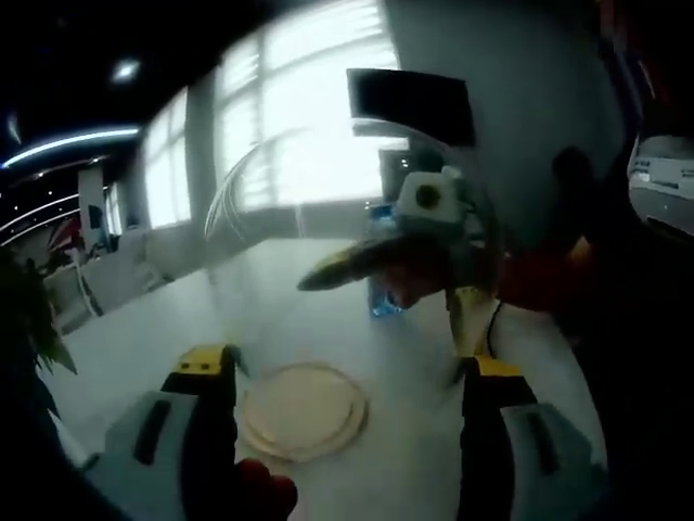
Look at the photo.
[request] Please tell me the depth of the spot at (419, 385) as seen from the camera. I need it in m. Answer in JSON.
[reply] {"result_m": 0.26}
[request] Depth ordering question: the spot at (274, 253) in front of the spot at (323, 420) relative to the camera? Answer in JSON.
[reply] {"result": false}
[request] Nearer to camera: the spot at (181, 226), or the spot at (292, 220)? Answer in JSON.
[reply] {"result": "spot at (292, 220)"}
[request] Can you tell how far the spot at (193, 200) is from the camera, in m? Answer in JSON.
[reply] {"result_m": 2.12}
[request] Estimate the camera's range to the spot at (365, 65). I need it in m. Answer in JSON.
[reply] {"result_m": 1.21}
